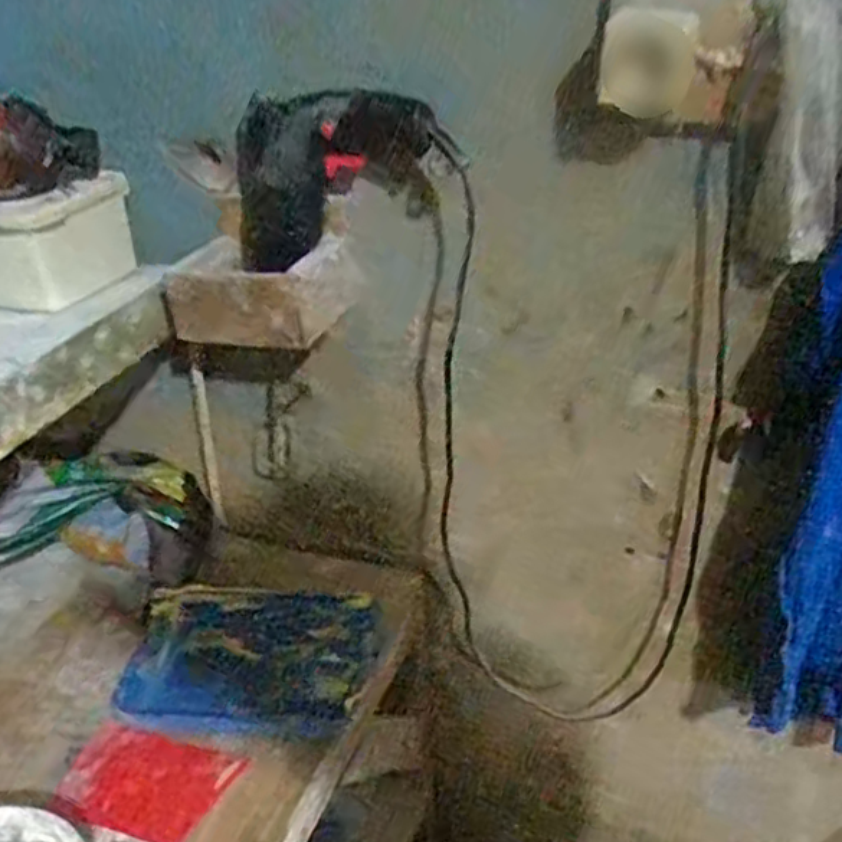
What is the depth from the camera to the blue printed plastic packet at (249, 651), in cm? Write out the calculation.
Edge pixels: (132, 655), (373, 670)
Actual span across the line of sight ≈ 24.5 cm
Span in the image = √((373 - 132)² + (670 - 655)²) = 241 px
Focal length ≈ 870 px
Depth = focal length · actual span / span in the image = 870 · 24.5 / 241 = 88.4 cm
